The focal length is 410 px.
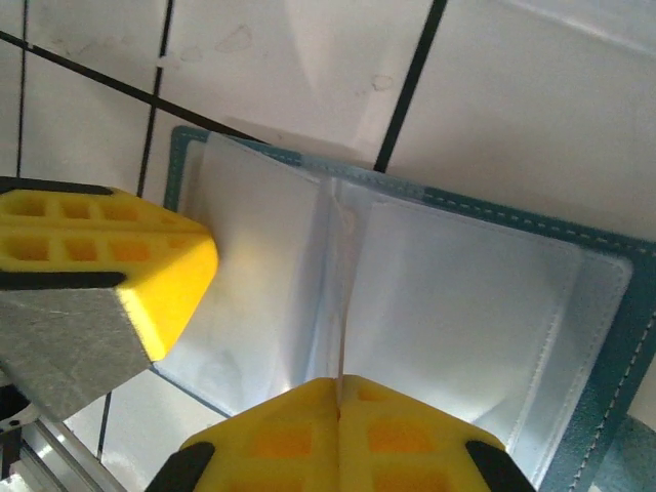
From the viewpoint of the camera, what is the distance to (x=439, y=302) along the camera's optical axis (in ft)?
0.347

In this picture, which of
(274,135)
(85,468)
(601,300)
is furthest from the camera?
(85,468)

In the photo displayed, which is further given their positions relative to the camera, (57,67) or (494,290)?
(57,67)

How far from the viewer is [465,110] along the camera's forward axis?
10.3 cm

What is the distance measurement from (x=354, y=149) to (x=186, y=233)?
0.059 meters

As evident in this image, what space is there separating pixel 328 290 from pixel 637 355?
0.077 metres

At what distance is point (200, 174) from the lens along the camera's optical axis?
151 millimetres

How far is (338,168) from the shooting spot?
0.122m

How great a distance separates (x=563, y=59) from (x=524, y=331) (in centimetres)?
6.4

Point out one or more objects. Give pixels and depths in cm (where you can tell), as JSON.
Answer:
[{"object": "thin clear sleeve leaf", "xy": [343, 297]}, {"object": "teal card holder", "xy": [605, 309], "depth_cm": 9.0}]

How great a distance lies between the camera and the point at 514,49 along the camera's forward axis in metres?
0.096

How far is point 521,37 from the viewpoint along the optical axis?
0.095 meters

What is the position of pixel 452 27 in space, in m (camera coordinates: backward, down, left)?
(-0.102, -0.057, -0.032)

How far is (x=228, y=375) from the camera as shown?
0.155 m

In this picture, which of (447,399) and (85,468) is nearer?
(447,399)

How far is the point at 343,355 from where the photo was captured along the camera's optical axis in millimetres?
120

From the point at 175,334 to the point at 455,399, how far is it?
8.5cm

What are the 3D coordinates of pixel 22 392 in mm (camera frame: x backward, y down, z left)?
(-108, 38, 83)
